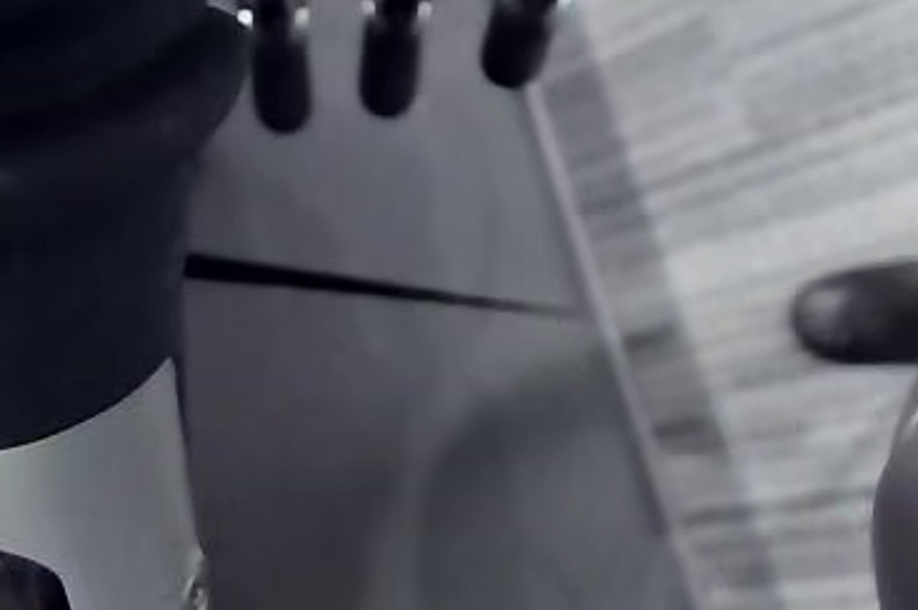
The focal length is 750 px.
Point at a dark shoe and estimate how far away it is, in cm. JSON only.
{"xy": [904, 311], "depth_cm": 49.9}
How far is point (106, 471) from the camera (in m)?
0.080
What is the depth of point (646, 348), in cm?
58.9
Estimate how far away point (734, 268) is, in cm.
56.0
